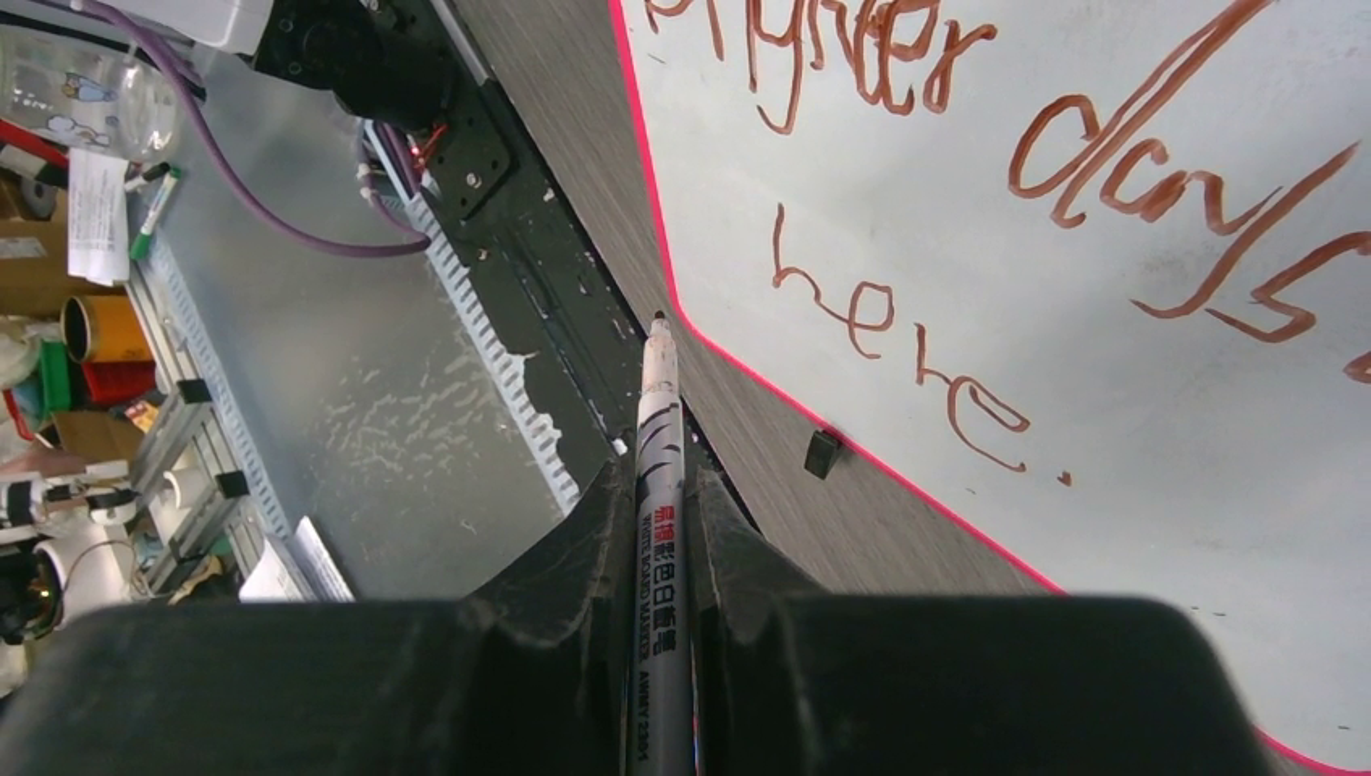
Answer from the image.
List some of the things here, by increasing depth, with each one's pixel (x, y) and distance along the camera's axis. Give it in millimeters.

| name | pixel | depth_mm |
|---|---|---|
| clear plastic container | [62, 91] | 670 |
| white paper sheet | [307, 544] | 686 |
| white paper sheet | [272, 579] | 709 |
| white paper sheet | [97, 215] | 807 |
| orange cup | [96, 328] | 2413 |
| cardboard box | [96, 437] | 2458 |

